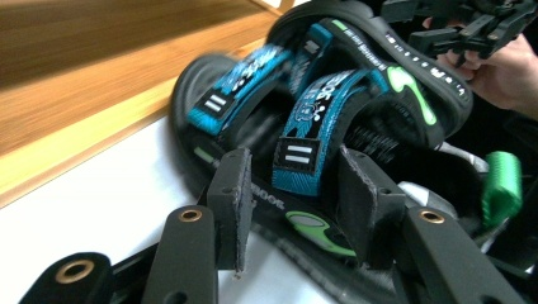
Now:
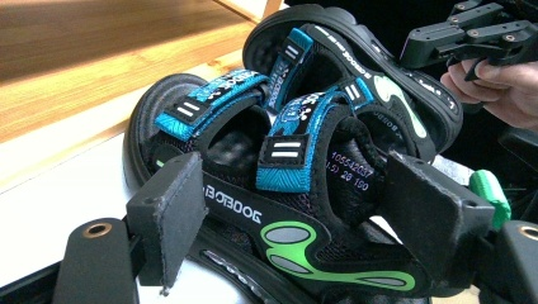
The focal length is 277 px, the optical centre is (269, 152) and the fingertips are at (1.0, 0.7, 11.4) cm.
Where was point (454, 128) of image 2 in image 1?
[463, 114]
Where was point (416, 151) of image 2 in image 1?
[425, 136]
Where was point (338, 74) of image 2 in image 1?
[355, 65]
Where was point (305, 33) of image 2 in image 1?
[323, 28]
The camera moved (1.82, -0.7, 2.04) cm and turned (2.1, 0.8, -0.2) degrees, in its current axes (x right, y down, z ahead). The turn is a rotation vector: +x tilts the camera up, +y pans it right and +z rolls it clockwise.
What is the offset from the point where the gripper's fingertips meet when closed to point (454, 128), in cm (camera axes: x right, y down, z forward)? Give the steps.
Match in image 1: (463, 114)
Lens distortion: small
Corrected for the turn = (463, 114) rotated by (-2.1, -0.8, 0.2) degrees = (457, 125)
Disparity in x = 457 - 454 = 3 px, too small to triangulate
Depth by eye ≈ 21.0 cm
Right of the camera ≈ 14.3 cm
Down from the camera ≈ -1.8 cm
Offset = (right, down, depth) - fingertips = (14.3, -1.8, 21.0) - (1.0, 0.7, 11.4) = (13.3, -2.5, 9.6) cm
Would the fingertips close on that exact spot? no
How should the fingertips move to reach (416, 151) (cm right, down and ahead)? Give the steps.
Match in image 1: (425, 136)
Lens distortion: small
Corrected for the turn = (425, 136) rotated by (-2.1, -0.8, 0.2) degrees = (420, 147)
Disparity in x = 420 - 416 = 4 px, too small to triangulate
Depth by eye ≈ 19.6 cm
Right of the camera = (x - centre x) × depth / focal length = (416 - 269) × 19.6 / 277 = 10.4 cm
Down from the camera = (y - centre y) × depth / focal length = (151 - 152) × 19.6 / 277 = -0.1 cm
Offset = (right, down, depth) - fingertips = (10.4, -0.1, 19.6) - (1.0, 0.7, 11.4) = (9.4, -0.8, 8.2) cm
Would the fingertips close on that exact spot? no
